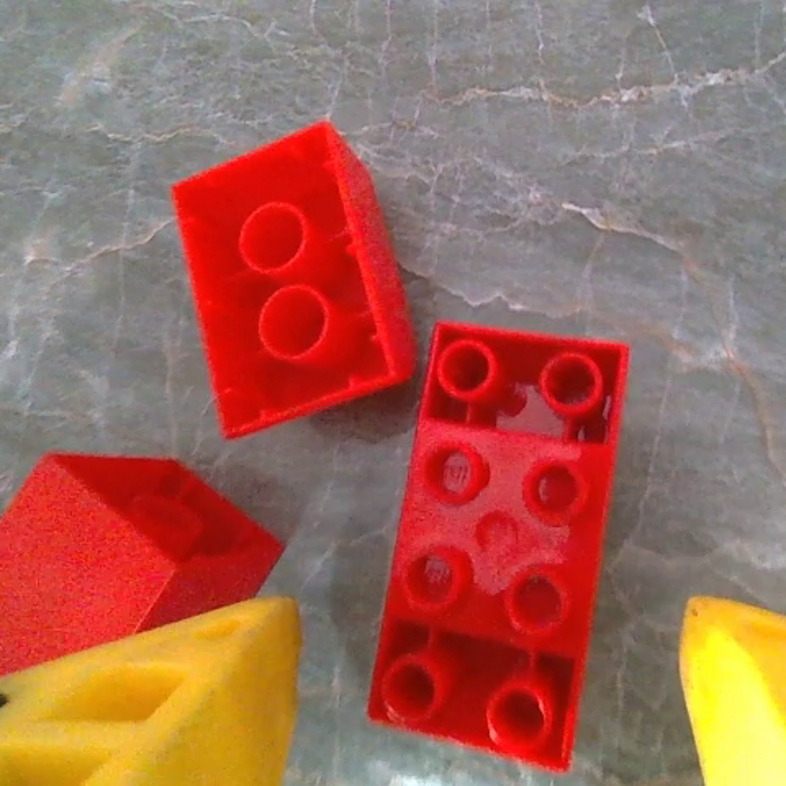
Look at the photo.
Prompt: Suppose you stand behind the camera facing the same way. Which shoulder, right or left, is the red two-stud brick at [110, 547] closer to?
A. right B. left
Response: B

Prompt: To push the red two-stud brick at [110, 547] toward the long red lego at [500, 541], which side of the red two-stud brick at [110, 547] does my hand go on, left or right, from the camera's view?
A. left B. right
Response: A

